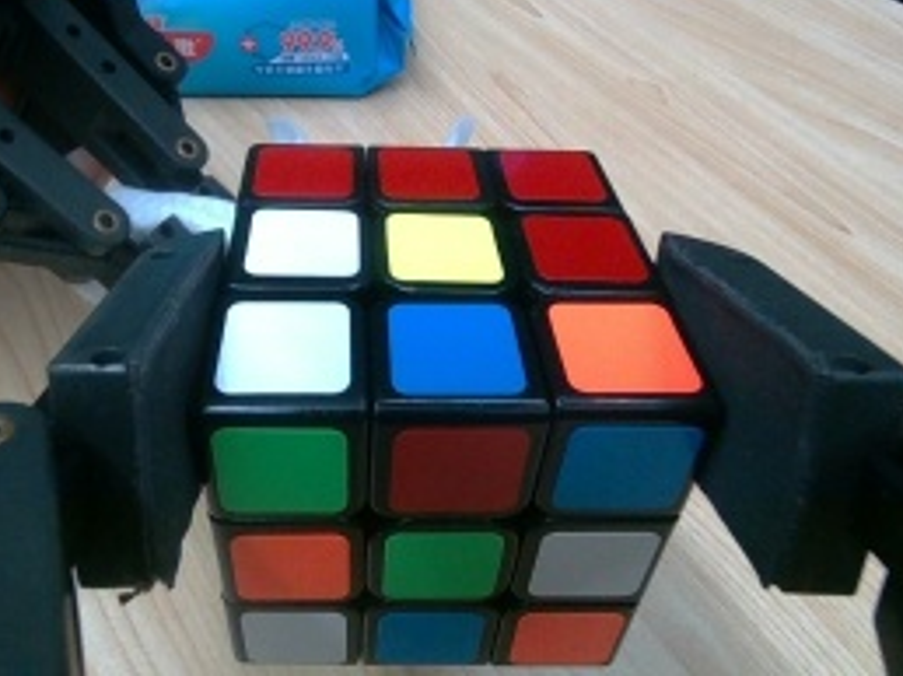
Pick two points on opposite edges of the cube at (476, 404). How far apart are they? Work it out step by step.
Actual size ≈ 4.9 cm
Opposite edges: (204, 404), (715, 404)
Size in the image = 715 - 204 = 511 px
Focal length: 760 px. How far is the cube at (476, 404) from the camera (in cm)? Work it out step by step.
Depth = focal length · actual size / size in the image = 760 · 4.9 / 511 = 7.3 cm
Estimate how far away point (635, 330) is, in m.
0.08
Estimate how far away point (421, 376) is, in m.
0.07
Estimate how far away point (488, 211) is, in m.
0.09
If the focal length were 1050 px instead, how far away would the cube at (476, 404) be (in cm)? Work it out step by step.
Depth = focal length · actual size / size in the image = 1050 · 4.9 / 511 = 10.1 cm
